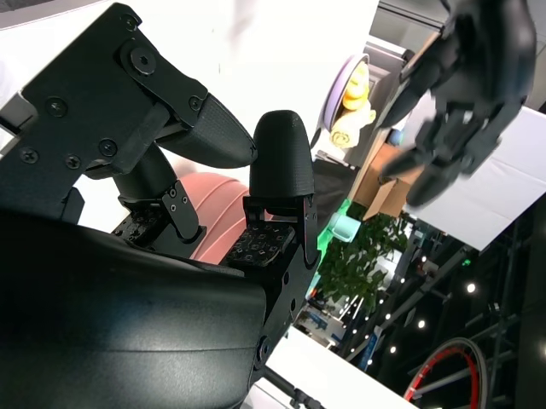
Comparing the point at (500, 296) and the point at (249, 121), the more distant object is the point at (500, 296).
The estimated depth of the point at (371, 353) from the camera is 5.18 metres.
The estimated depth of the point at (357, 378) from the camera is 1.91 metres.
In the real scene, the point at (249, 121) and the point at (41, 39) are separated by 0.31 metres, point to point.
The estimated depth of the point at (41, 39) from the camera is 0.18 metres.
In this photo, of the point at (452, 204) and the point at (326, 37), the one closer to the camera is the point at (326, 37).
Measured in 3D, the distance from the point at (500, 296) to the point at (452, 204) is 2.37 metres.
